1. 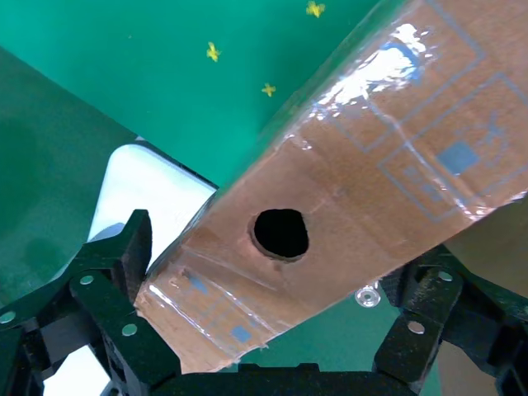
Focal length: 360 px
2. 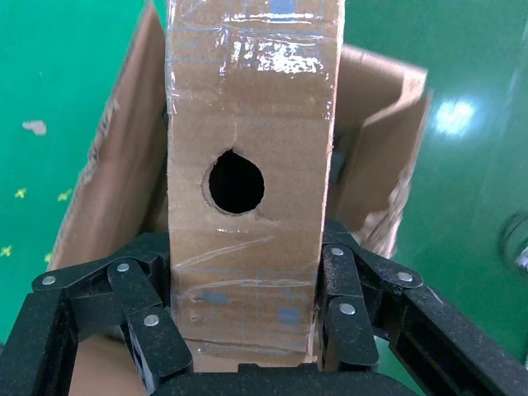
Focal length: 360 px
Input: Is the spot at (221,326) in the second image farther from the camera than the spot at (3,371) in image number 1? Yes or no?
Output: Yes
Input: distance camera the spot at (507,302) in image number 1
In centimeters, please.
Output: 10.1
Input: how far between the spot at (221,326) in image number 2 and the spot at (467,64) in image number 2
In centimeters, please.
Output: 58.6
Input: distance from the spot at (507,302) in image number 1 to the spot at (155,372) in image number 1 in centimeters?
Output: 9.3
